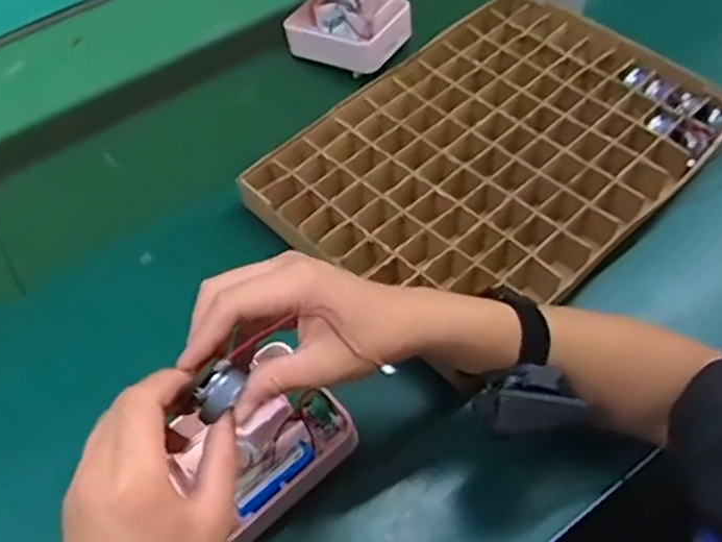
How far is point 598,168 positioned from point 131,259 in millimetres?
446

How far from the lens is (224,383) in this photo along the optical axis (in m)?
0.38

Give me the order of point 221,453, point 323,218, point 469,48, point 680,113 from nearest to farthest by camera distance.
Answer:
1. point 221,453
2. point 323,218
3. point 680,113
4. point 469,48

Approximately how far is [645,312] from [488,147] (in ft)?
0.71

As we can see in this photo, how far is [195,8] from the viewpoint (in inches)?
45.40

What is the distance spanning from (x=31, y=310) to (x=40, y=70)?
13.01 inches

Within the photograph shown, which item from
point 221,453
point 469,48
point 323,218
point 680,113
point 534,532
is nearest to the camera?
point 221,453

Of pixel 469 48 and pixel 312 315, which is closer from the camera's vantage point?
pixel 312 315

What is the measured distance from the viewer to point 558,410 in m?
0.42

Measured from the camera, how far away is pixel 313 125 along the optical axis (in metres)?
0.68

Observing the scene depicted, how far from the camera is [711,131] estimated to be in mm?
657

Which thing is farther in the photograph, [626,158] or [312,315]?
[626,158]

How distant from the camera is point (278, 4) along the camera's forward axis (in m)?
1.19

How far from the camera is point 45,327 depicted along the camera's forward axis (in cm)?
60.0

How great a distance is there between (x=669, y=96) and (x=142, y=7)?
83.7cm

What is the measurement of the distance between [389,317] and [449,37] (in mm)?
481

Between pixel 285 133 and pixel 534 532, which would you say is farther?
pixel 285 133

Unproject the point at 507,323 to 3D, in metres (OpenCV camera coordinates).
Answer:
(0.093, 0.033, 0.432)

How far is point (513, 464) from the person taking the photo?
0.53 meters

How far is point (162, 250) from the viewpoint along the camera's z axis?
2.121 ft

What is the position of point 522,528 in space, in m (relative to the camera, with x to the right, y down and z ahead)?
(0.123, 0.197, 0.523)

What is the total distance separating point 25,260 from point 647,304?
23.56 inches

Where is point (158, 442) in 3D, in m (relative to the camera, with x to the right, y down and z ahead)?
(-0.100, 0.085, 0.333)
